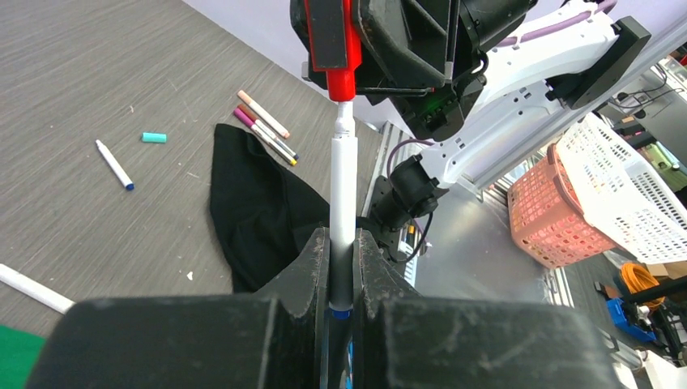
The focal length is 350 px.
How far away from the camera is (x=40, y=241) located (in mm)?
361

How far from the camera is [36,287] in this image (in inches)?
13.10

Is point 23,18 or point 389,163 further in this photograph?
point 389,163

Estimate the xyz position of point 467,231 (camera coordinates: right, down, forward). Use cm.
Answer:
(27.4, 7.7, 77.5)

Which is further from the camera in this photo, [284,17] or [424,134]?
[284,17]

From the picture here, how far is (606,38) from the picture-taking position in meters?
0.346

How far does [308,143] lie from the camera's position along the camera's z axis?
26.35 inches

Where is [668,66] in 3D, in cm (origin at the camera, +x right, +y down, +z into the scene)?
(78.4, -31.3, 83.6)

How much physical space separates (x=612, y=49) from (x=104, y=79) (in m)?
0.654

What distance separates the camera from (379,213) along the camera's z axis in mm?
627

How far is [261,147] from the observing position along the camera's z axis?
0.558m

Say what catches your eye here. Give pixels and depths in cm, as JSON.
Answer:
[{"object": "blue-tipped pen", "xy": [114, 164], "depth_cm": 44.3}, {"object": "teal cap", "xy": [153, 138], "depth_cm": 49.2}, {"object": "red cap", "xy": [341, 81], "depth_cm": 10.7}]

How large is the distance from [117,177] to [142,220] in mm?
69

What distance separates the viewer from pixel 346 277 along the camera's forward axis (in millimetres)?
90

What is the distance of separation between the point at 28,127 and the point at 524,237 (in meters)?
0.916

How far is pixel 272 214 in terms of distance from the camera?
51.1 centimetres

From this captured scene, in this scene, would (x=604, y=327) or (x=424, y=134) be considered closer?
(x=424, y=134)

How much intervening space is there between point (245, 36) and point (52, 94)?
40.6 centimetres
